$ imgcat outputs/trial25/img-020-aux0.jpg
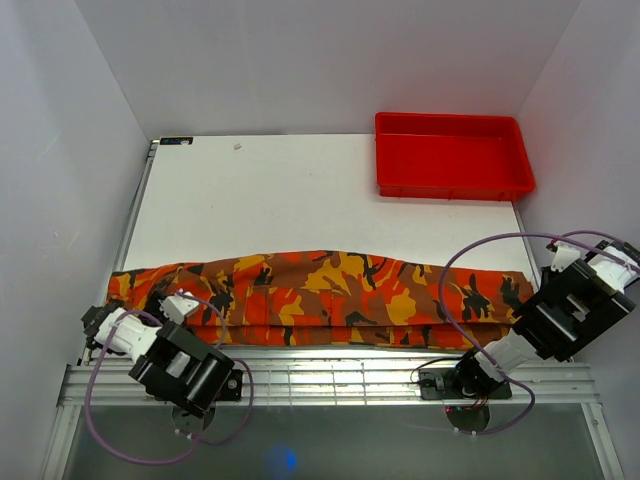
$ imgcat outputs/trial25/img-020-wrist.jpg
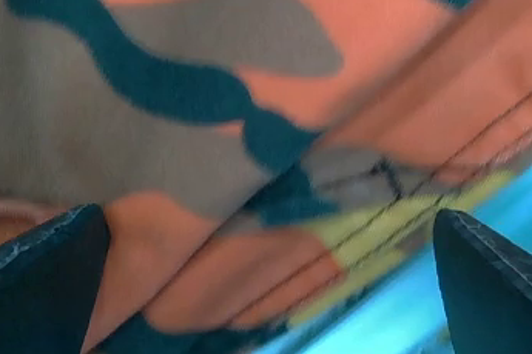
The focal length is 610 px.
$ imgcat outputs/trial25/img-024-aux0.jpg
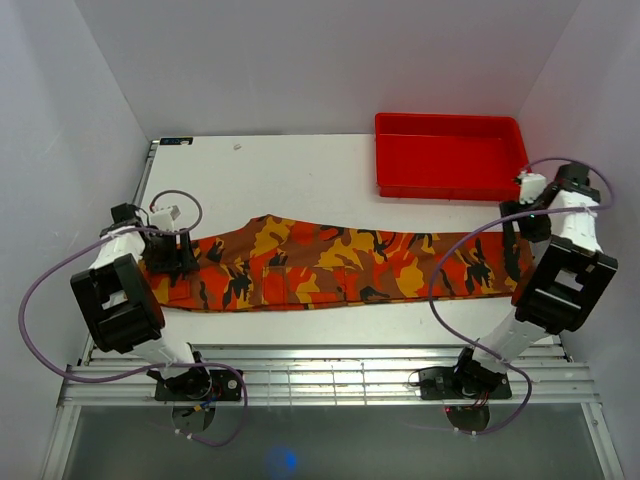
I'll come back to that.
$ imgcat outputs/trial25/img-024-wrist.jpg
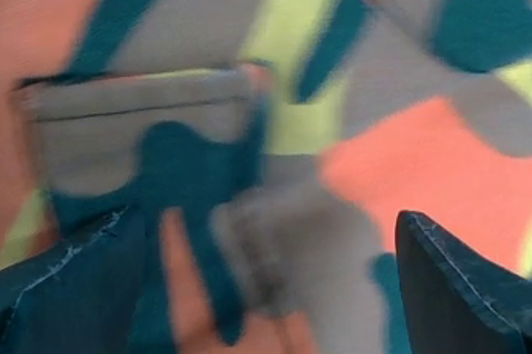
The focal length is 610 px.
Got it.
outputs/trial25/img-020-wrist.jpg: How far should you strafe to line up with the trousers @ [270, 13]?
0.1cm right.

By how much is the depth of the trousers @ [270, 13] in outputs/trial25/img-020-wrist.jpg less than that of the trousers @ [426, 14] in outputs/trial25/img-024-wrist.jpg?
3.4cm.

